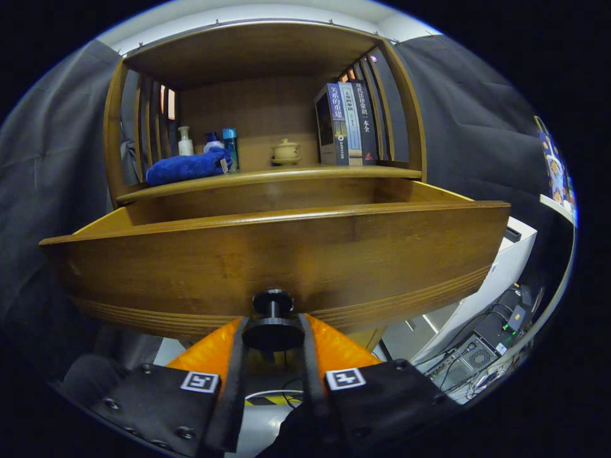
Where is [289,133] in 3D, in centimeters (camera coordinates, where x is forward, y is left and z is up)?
(58.5, 3.8, 34.2)

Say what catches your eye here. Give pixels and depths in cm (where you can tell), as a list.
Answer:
- tabletop rest books [347, 124]: 41.6 cm
- wooden cabinet [268, 83]: 51.0 cm
- lidded cup [286, 151]: 51.8 cm
- round knob [273, 321]
- blue cloth [185, 168]: 35.3 cm

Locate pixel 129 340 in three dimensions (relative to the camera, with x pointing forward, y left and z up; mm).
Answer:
(441, 623, -472)

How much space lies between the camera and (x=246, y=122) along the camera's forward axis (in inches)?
21.61

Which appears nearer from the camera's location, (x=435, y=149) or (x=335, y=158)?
(x=335, y=158)

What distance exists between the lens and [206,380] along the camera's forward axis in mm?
52

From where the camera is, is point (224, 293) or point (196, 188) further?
point (196, 188)

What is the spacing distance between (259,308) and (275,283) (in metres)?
0.02

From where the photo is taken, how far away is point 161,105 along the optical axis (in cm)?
35.5

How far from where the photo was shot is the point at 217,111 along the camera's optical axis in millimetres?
515

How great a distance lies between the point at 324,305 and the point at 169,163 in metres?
0.43

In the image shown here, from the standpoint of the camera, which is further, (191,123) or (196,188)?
(191,123)

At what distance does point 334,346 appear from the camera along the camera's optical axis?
9.5 cm

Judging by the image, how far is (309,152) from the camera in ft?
2.02

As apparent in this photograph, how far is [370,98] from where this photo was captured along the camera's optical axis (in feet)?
1.29

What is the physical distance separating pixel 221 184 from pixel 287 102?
479 millimetres

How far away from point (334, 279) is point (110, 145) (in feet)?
1.34

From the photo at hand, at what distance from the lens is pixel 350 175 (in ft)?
1.00
